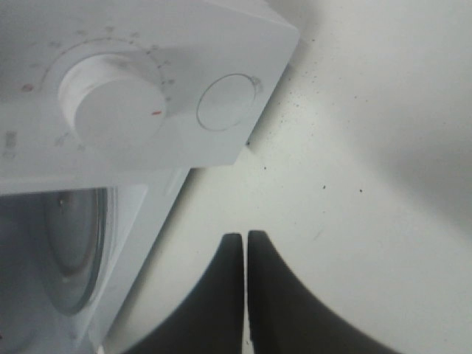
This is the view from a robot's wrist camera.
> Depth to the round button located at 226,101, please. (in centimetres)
Depth: 18.2 centimetres.
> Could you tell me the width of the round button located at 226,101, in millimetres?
That'd be about 33 millimetres.
